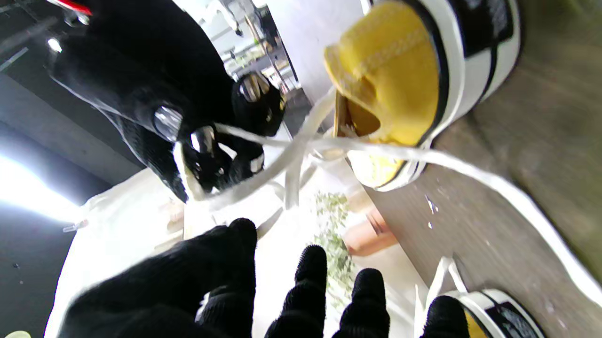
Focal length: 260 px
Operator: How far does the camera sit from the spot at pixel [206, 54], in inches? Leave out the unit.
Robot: 6.5
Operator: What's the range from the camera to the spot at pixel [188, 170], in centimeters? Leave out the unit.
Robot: 12.6
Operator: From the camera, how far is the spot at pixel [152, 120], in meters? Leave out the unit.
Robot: 0.117
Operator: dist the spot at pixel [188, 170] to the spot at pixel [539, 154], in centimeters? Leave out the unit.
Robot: 15.6
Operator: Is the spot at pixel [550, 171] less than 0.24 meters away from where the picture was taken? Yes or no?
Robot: yes
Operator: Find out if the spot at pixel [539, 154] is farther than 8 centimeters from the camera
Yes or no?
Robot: yes
